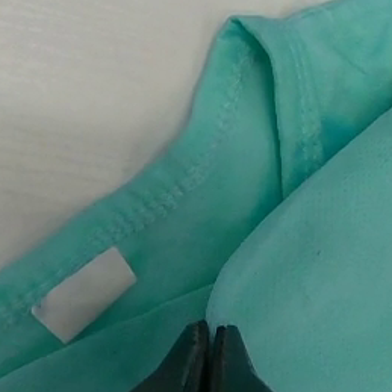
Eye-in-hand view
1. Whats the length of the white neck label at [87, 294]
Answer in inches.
1.1in
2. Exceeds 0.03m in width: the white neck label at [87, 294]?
No
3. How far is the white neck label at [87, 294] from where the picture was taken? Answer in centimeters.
16.1cm
